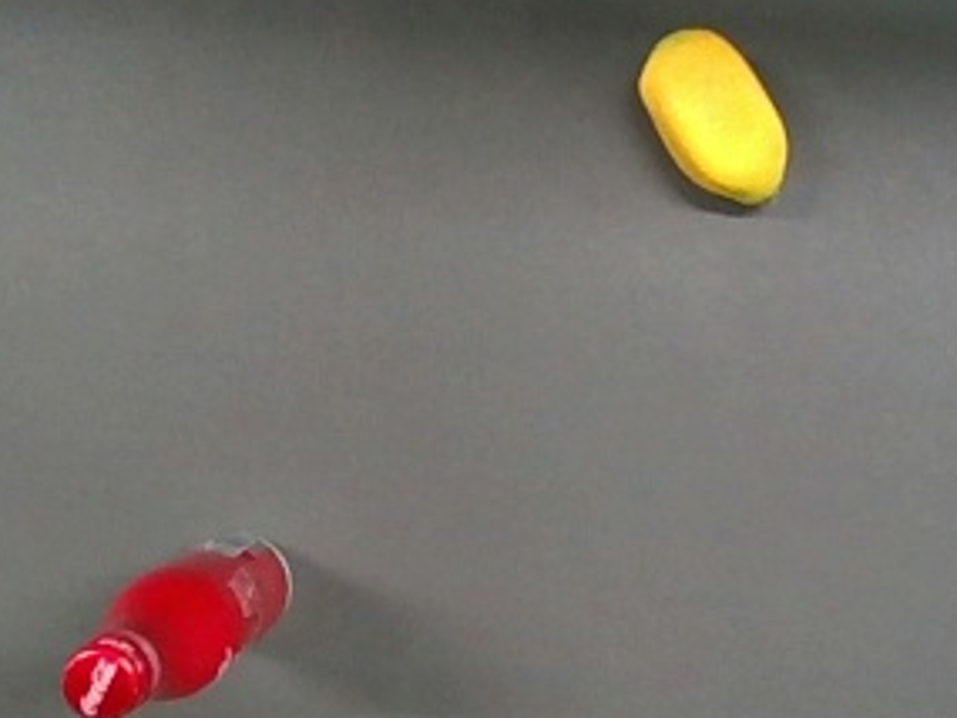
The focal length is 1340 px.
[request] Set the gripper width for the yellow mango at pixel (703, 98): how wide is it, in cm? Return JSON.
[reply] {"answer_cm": 5.0}
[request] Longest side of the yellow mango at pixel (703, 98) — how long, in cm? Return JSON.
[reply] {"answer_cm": 8.5}
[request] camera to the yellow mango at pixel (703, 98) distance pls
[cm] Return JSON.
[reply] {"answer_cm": 58.2}
